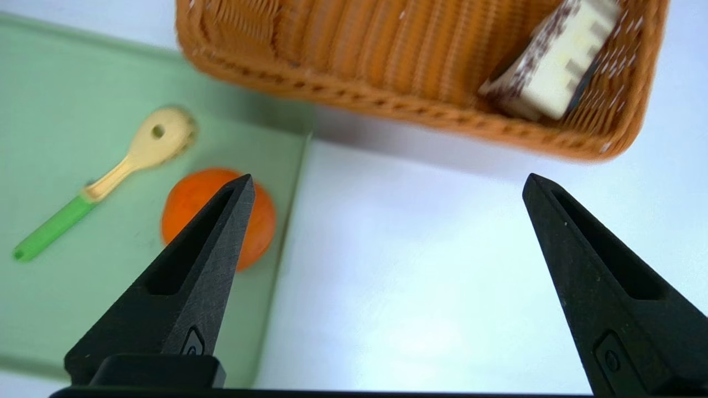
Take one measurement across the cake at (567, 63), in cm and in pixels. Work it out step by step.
Physical size ≈ 4.9 cm
Endpoints: (533, 31), (588, 83)
Size in the image = √((588 - 533)² + (83 - 31)²) = 76 px
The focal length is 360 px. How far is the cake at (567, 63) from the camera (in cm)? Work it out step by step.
Depth = focal length × physical size / size in the image = 360 × 4.9 / 76 = 23.2 cm
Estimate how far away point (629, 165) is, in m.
0.318
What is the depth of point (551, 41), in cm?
22.7
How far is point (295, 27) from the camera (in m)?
0.289
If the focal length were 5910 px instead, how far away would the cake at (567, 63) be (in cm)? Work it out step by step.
Depth = focal length × physical size / size in the image = 5910 × 4.9 / 76 = 381.0 cm
